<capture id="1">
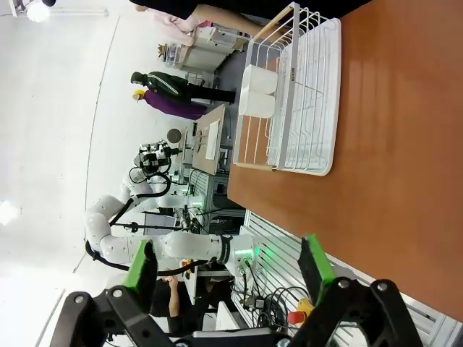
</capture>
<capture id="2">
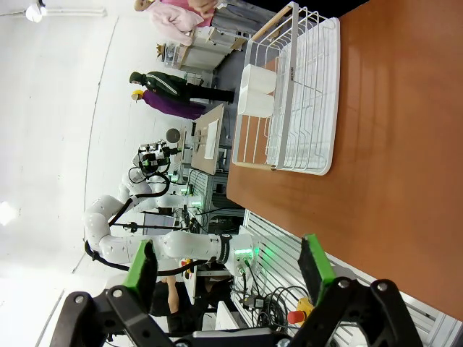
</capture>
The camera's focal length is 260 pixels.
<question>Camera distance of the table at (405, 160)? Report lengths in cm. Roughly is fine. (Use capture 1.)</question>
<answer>39 cm.</answer>
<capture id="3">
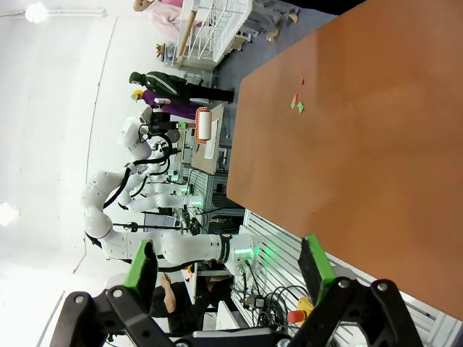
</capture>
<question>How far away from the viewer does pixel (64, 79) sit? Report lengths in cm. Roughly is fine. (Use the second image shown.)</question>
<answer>371 cm.</answer>
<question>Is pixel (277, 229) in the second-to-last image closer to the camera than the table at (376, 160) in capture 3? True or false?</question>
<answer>False.</answer>
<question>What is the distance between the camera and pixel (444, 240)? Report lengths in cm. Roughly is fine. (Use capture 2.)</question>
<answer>30 cm.</answer>
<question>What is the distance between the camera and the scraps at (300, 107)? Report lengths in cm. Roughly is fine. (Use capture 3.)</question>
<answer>76 cm.</answer>
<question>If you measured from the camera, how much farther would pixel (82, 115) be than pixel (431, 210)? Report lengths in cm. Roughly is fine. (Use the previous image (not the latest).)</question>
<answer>359 cm.</answer>
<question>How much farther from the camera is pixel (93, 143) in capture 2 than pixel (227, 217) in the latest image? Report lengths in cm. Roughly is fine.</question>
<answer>157 cm.</answer>
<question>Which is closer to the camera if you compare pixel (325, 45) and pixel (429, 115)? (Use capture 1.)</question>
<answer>Pixel (429, 115).</answer>
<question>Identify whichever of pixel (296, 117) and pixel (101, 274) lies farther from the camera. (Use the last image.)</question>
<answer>Pixel (101, 274).</answer>
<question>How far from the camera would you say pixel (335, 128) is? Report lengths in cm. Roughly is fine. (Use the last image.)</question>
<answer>60 cm.</answer>
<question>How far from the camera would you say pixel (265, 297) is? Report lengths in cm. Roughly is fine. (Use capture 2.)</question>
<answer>93 cm.</answer>
